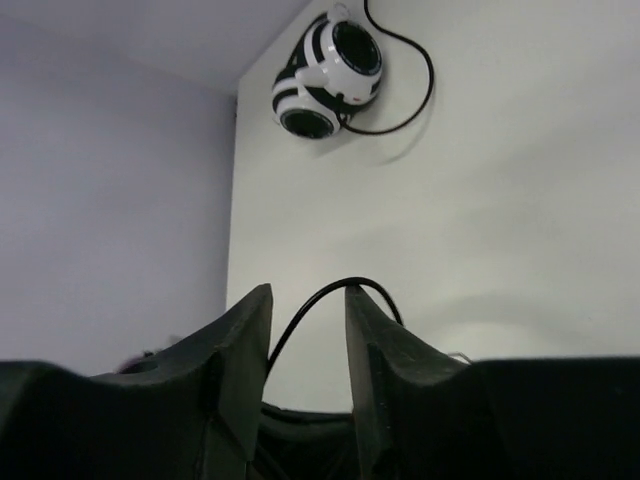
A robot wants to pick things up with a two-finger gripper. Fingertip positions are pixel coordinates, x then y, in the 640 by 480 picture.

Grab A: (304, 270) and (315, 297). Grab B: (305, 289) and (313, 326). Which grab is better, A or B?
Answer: B

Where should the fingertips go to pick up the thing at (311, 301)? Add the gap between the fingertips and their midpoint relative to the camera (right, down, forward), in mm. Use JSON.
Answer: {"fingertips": [[308, 293], [315, 316]], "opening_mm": 34, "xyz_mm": [-12, 79, 506]}

